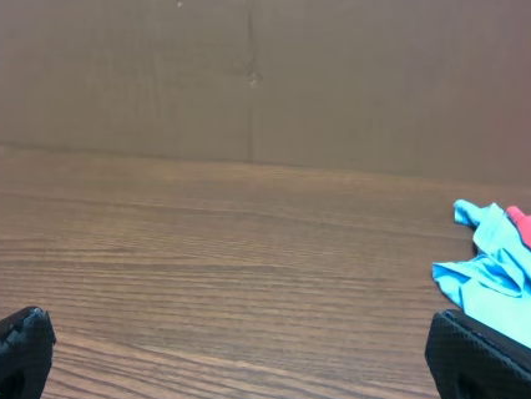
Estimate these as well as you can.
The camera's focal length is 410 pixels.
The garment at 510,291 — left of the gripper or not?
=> no
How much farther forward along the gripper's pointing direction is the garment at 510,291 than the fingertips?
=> 21.7 cm
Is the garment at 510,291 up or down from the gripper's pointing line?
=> down
